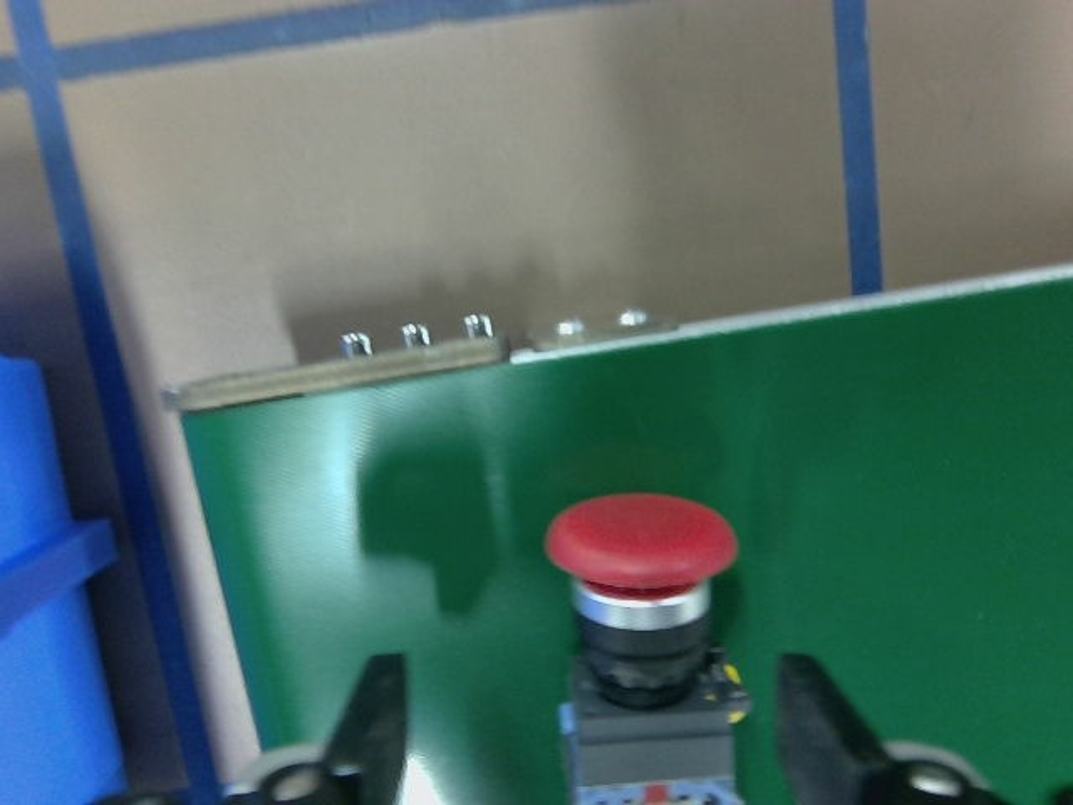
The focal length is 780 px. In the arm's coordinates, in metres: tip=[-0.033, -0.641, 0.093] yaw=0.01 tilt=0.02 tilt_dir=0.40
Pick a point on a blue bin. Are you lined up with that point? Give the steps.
Blue bin: at (61, 755)
Spot straight below the gripper: (592, 641)
Offset right in the picture ≈ -0.156 m
Offset up in the picture ≈ -0.050 m
Picture right, in the arm's axes = (cos(yaw), sin(yaw)) = (cos(0.01), sin(0.01)) = (1.000, 0.010)
Picture up, in the arm's axes = (-sin(yaw), cos(yaw)) = (-0.010, 1.000)
Move = offset right × picture right + offset up × picture up = -0.156 × (1.000, 0.010) + (-0.050) × (-0.010, 1.000) = (-0.155, -0.052) m
New position = tip + move = (-0.033, -0.641) + (-0.155, -0.052) = (-0.188, -0.693) m
Length of the move = √((-0.155)² + (-0.052)²) = 0.163 m
Lined up (within 0.02 m)? 0.163 ≥ 0.02, so no
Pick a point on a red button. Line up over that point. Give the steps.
Red button: at (624, 544)
Spot straight below the gripper: (592, 641)
Offset right in the picture ≈ 0.007 m
Offset up in the picture ≈ 0.024 m
Picture right, in the arm's axes = (cos(yaw), sin(yaw)) = (cos(0.01), sin(0.01)) = (1.000, 0.010)
Picture up, in the arm's axes = (-sin(yaw), cos(yaw)) = (-0.010, 1.000)
Move = offset right × picture right + offset up × picture up = 0.007 × (1.000, 0.010) + 0.024 × (-0.010, 1.000) = (0.007, 0.024) m
New position = tip + move = (-0.033, -0.641) + (0.007, 0.024) = (-0.026, -0.617) m
Length of the move = √(0.007² + 0.024²) = 0.025 m
Lined up before the move (within 0.02 m)? 0.025 ≥ 0.02, so no
